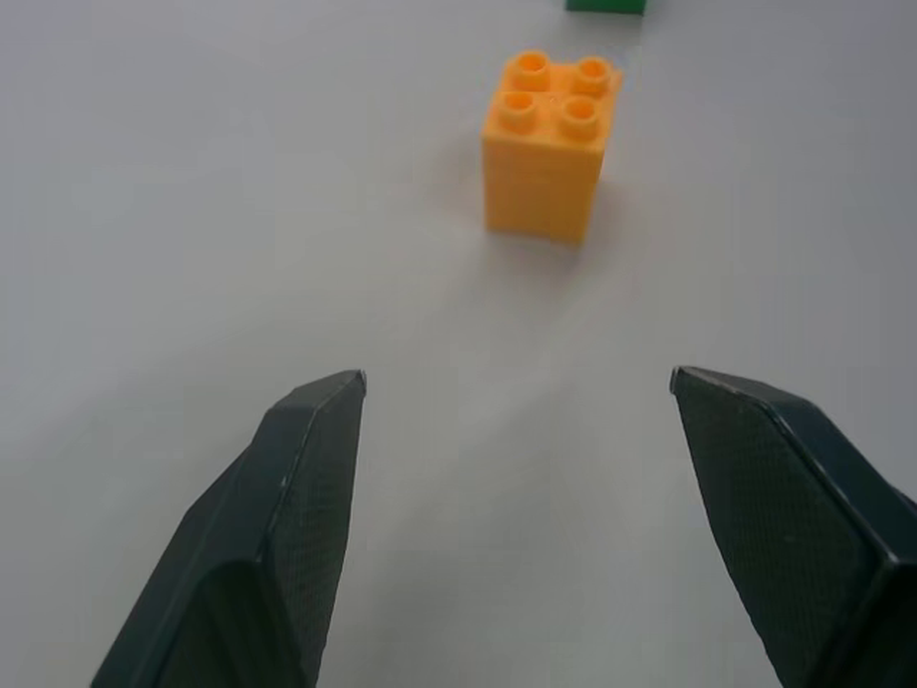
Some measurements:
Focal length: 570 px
Along its longest axis, the yellow-orange cube measures 4.8 cm.
The yellow-orange cube measures 3.1 cm across.
The camera sees the yellow-orange cube at a depth of 14.2 cm.
